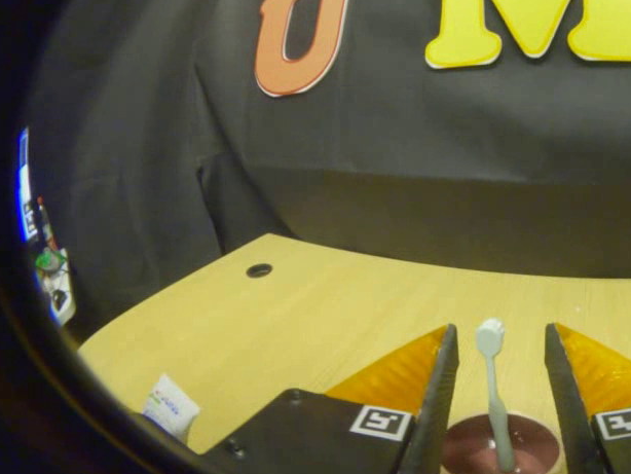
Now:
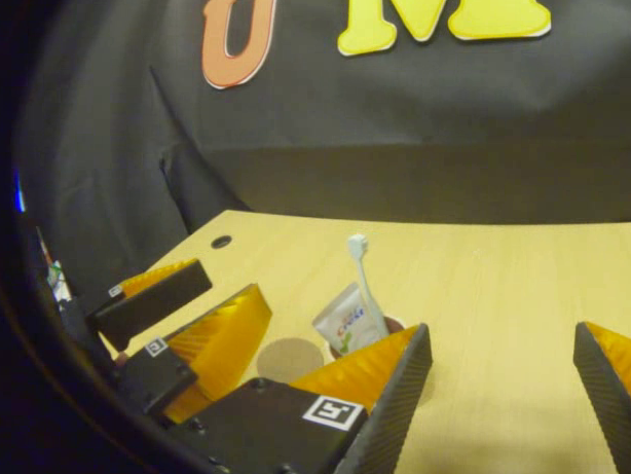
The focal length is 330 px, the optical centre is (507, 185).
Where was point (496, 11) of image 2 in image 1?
[626, 30]
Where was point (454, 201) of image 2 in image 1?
[557, 250]
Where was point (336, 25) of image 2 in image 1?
[423, 32]
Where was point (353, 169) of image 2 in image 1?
[434, 204]
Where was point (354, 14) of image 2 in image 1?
[447, 20]
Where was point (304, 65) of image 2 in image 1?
[378, 76]
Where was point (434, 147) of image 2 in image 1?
[542, 186]
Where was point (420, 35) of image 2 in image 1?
[533, 50]
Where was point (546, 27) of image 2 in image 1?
out of view
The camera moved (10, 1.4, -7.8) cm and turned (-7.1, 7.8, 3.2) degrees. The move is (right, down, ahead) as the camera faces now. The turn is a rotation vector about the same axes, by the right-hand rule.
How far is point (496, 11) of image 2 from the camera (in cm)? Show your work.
In image 1: (626, 30)
Lens distortion: too large to triangulate
Estimated depth ≈ 40.9 cm
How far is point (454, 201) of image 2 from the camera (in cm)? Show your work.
In image 1: (557, 250)
Lens distortion: too large to triangulate
Estimated depth ≈ 55.2 cm
